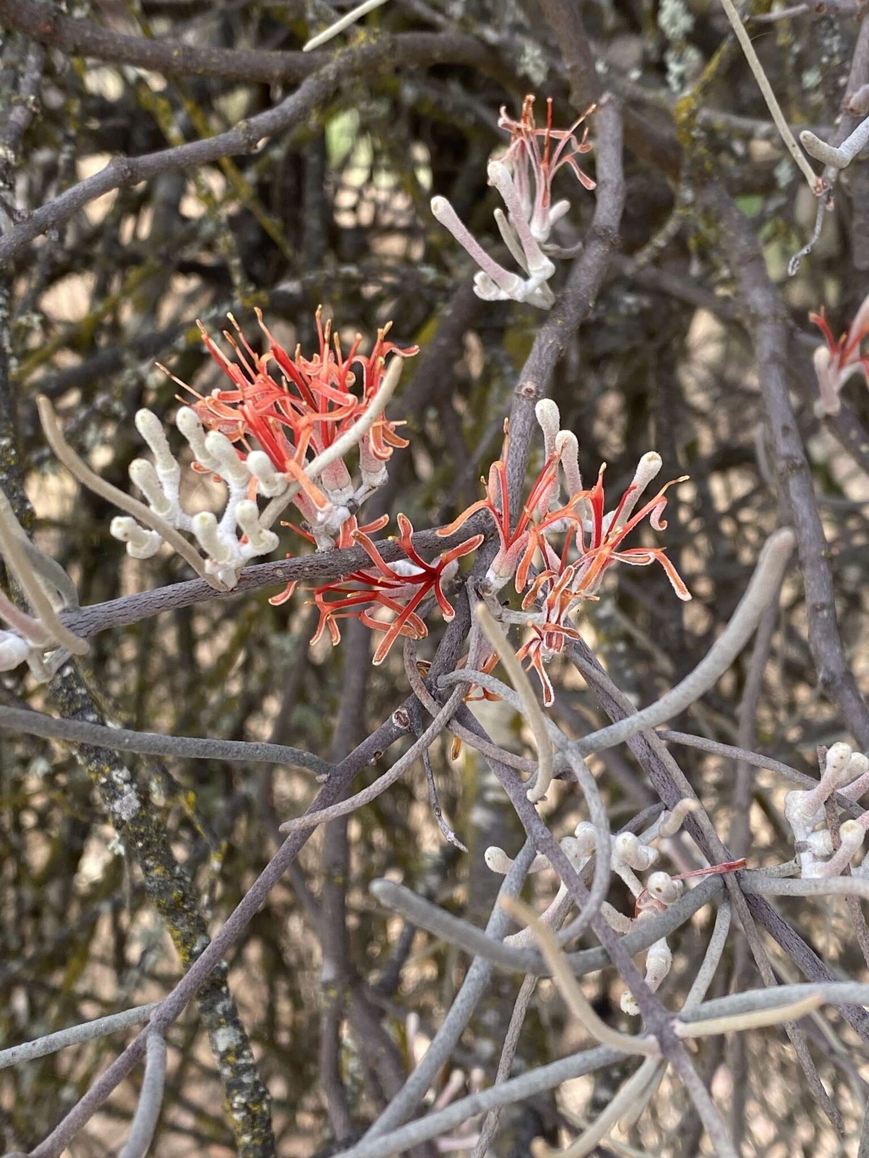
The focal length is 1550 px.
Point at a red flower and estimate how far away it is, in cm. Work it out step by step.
Pixel: (302, 406)
Edges: (180, 383), (402, 446)
Size in pixels = sqrt((402 - 180)**2 + (446 - 383)**2) = 231 px
Real size ~ 4.1 cm
Distance from the camera = focal length * real size / size in pixels = 1550 * 4.1 / 231 = 27.5 cm
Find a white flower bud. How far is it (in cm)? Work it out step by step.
Pixel: (640, 483)
Edges: (619, 526), (656, 450)
Size in pixels = sqrt((656 - 619)**2 + (526 - 450)**2) = 85 px
Real size ~ 1.5 cm
Distance from the camera = focal length * real size / size in pixels = 1550 * 1.5 / 85 = 27.4 cm
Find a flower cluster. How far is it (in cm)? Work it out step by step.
Pixel: (267, 446)
Edges: (128, 550), (415, 346)
Size in pixels = sqrt((415 - 128)**2 + (550 - 346)**2) = 352 px
Real size ~ 6.2 cm
Distance from the camera = focal length * real size / size in pixels = 1550 * 6.2 / 352 = 27.3 cm
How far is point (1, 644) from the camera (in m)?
0.234
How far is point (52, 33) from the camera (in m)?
0.353
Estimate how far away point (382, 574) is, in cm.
27.5
